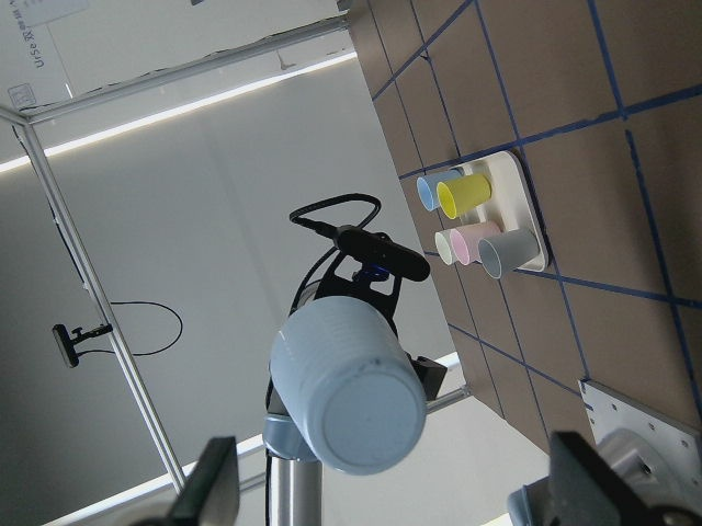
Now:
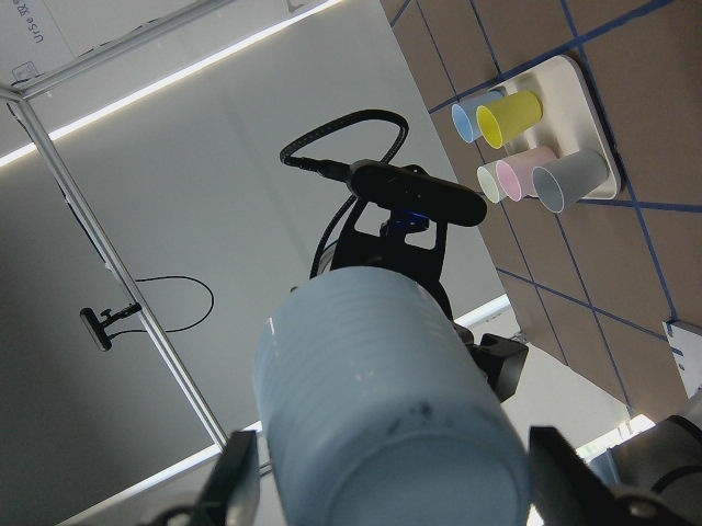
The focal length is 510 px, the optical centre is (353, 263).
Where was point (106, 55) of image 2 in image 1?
[114, 95]
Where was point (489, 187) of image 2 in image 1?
[444, 251]
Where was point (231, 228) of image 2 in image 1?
[203, 262]
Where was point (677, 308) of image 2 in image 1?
[589, 369]
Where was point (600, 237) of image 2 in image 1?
[532, 302]
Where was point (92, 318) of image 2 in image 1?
[64, 334]
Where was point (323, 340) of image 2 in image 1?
[316, 332]
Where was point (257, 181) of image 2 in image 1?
[233, 220]
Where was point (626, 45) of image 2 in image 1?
[554, 152]
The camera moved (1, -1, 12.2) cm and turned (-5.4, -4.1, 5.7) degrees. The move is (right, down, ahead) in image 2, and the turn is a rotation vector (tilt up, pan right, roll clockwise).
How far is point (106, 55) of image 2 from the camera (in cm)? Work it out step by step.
Same point in image 1: (114, 95)
Lens distortion: small
Without the rotation = (114, 95) rotated by (5.4, 4.1, -5.7) degrees = (132, 70)
Parallax in x = 132 − 106 = 26 px
Pixels from centre = 132 − 353 = -221 px
Depth = (focal length × move right − pixels from centre × move ahead) ÷ parallax = (510 × 1 − (-221) × 12.2) ÷ 26 = (510 − (-2696.2)) ÷ 26 = 3206.2 ÷ 26 = 123.3 cm
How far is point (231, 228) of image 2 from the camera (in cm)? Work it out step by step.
Same point in image 1: (203, 262)
Lens distortion: small
Without the rotation = (203, 262) rotated by (5.4, 4.1, -5.7) degrees = (240, 227)
Parallax in x = 240 − 231 = 9 px, too small to triangulate
Depth by eye ≈ 245.6 cm
